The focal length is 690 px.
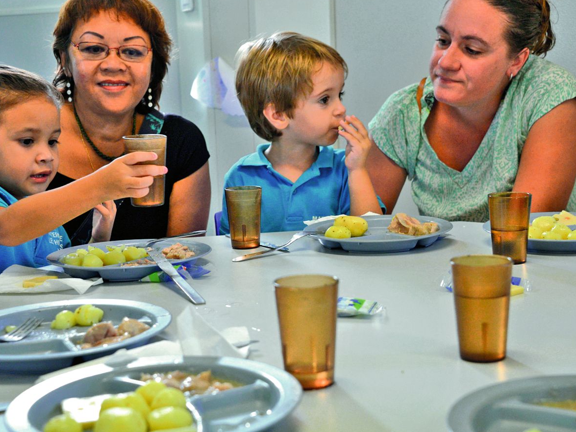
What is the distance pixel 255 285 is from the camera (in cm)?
127

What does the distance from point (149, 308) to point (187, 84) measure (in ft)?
9.93

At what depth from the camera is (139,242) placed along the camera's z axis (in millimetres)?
1662

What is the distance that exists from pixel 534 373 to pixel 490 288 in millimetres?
111

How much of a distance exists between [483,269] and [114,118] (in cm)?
167

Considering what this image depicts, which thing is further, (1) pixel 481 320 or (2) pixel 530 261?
(2) pixel 530 261

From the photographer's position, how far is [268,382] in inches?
28.9

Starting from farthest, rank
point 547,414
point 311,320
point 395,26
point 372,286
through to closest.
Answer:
1. point 395,26
2. point 372,286
3. point 311,320
4. point 547,414

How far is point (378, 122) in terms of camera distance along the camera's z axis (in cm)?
247

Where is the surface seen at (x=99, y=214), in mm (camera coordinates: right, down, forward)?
(-508, -4, 1841)

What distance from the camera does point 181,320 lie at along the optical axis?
92 cm

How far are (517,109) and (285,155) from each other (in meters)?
0.75

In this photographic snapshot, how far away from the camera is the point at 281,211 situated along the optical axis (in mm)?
2121

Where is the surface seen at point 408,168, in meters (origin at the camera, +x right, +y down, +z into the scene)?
(0.43, -0.17, 2.48)

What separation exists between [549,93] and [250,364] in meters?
1.68

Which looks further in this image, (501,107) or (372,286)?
(501,107)

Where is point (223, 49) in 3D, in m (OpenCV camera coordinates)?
(-0.34, -0.87, 3.60)

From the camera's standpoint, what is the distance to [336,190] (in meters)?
2.18

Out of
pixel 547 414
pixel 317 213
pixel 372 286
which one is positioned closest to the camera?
pixel 547 414

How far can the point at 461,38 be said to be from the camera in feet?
7.06

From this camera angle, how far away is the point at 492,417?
67 centimetres

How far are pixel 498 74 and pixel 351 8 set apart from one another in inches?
52.4

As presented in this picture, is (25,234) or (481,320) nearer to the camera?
(481,320)
